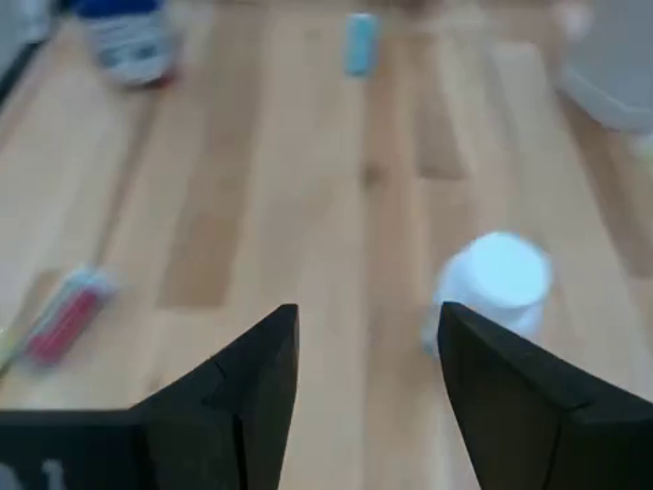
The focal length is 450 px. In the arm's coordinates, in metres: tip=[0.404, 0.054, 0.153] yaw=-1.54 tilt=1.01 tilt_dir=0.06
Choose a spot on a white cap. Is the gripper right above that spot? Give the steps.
White cap: at (509, 266)
Spot straight below the gripper: (359, 463)
Gap right in the picture ≈ 0.070 m
Gap up in the picture ≈ 0.065 m
Picture right, in the arm's axes = (cos(yaw), sin(yaw)) = (cos(-1.54), sin(-1.54)) = (0.031, -1.000)
Picture up, in the arm's axes = (-sin(yaw), cos(yaw)) = (1.000, 0.031)
Move = gap right × picture right + gap up × picture up = 0.070 × (0.031, -1.000) + 0.065 × (1.000, 0.031) = (0.067, -0.068) m
Target = tip + move = (0.404, 0.054) + (0.067, -0.068) = (0.471, -0.014) m
Length of the move = √(0.067² + (-0.068)²) = 0.095 m
Lined up (within 0.02 m)? 0.095 ≥ 0.02, so no
